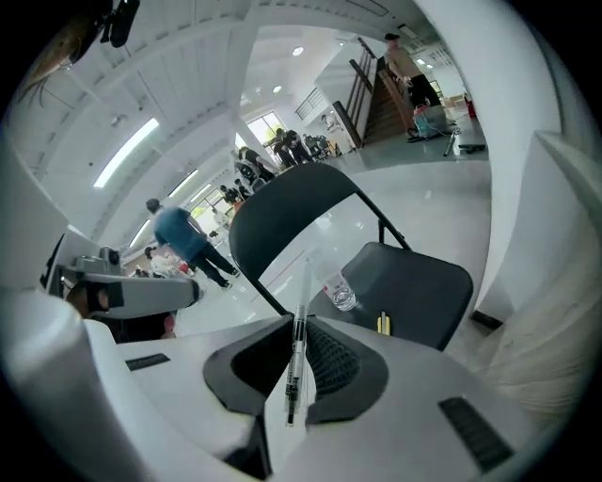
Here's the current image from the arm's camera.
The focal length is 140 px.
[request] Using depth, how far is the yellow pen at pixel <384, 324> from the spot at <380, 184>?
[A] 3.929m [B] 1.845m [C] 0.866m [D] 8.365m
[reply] B
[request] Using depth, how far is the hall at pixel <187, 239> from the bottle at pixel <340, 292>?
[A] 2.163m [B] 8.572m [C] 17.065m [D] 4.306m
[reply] A
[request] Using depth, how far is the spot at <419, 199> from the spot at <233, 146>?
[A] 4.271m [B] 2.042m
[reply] A
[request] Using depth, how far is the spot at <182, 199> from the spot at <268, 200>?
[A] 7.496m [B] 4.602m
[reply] B
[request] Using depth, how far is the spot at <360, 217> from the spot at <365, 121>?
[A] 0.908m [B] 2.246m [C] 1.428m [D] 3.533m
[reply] D
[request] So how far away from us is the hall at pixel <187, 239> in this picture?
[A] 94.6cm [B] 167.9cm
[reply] B
